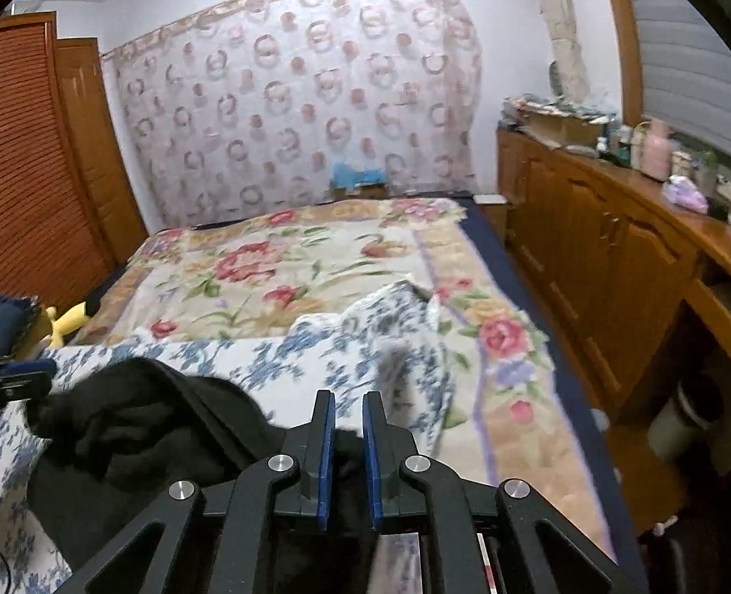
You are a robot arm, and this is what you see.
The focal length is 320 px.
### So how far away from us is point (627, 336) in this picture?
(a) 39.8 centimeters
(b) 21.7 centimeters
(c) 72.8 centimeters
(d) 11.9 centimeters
c

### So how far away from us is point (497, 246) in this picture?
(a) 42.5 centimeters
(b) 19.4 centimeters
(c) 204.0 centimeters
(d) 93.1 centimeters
d

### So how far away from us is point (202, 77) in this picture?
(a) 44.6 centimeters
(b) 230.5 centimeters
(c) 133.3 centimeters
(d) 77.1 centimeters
c

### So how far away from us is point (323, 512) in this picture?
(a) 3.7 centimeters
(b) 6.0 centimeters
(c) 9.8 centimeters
b

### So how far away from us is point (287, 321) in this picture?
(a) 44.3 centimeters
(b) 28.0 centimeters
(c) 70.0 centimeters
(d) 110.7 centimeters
c

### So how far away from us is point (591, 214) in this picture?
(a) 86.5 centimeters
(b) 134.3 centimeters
a

